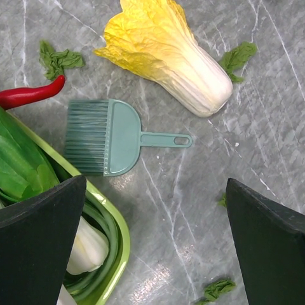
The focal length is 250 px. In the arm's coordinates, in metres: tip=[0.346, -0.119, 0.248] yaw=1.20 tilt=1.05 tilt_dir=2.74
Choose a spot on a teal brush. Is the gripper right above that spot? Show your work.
Teal brush: at (105, 136)
Where the gripper would land: (154, 191)
Gap right in the picture: about -0.076 m
Gap up in the picture: about 0.082 m
Picture right, in the arm's axes = (cos(yaw), sin(yaw)) = (cos(1.20), sin(1.20)) = (0.362, 0.932)
Picture up, in the arm's axes = (-sin(yaw), cos(yaw)) = (-0.932, 0.362)
Move = gap right * picture right + gap up * picture up = -0.076 * (0.362, 0.932) + 0.082 * (-0.932, 0.362) = (-0.104, -0.041) m
New position = tip + move = (0.346, -0.119) + (-0.104, -0.041) = (0.242, -0.160) m
Length of the move = sqrt((-0.104)^2 + (-0.041)^2) = 0.112 m
Lined up (within 0.02 m)? 0.112 >= 0.02, so no
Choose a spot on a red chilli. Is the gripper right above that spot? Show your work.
Red chilli: at (26, 94)
Where the gripper would land: (154, 191)
Gap right in the picture: about -0.148 m
Gap up in the picture: about 0.104 m
Picture right, in the arm's axes = (cos(yaw), sin(yaw)) = (cos(1.20), sin(1.20)) = (0.362, 0.932)
Picture up, in the arm's axes = (-sin(yaw), cos(yaw)) = (-0.932, 0.362)
Move = gap right * picture right + gap up * picture up = -0.148 * (0.362, 0.932) + 0.104 * (-0.932, 0.362) = (-0.151, -0.100) m
New position = tip + move = (0.346, -0.119) + (-0.151, -0.100) = (0.195, -0.219) m
Length of the move = sqrt((-0.151)^2 + (-0.100)^2) = 0.181 m
Lined up (within 0.02 m)? 0.181 >= 0.02, so no
